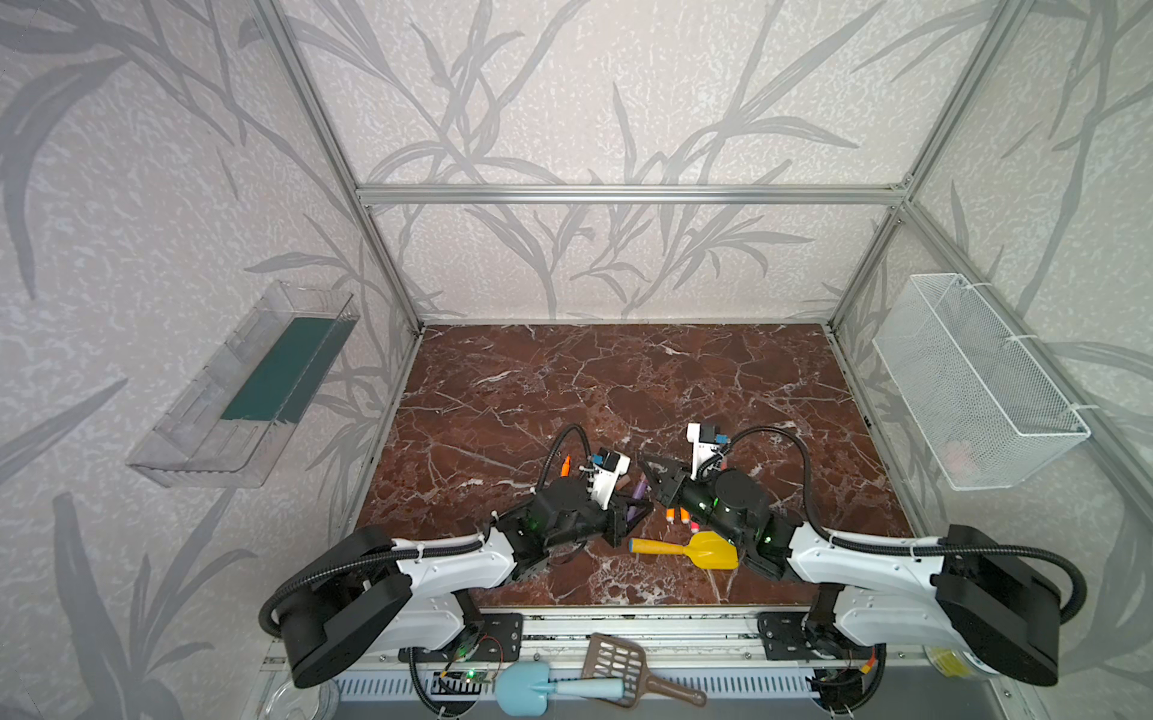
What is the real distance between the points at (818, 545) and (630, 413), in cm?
54.0
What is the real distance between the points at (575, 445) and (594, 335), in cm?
34.5
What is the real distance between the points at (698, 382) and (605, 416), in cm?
25.5
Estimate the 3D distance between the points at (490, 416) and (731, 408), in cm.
57.7
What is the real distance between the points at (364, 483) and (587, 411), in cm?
52.2
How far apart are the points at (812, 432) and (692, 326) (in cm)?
41.5
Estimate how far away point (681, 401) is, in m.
1.077
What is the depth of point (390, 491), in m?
0.929
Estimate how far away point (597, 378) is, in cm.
112.1
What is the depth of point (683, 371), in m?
1.138
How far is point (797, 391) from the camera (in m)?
1.096
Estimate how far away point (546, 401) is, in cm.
107.7
